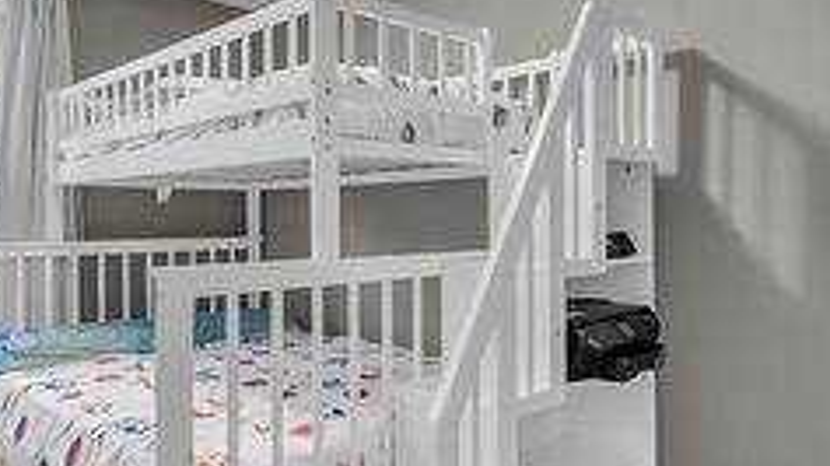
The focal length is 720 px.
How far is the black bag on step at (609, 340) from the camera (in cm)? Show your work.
Endpoints: (566, 343), (664, 344)
Actual size: about 27.5 cm
Apparent size = sqrt((664 - 566)^2 + (344 - 343)^2) = 98 px
Distance = focal length * actual size / apparent size = 720 * 27.5 / 98 = 202.0 cm
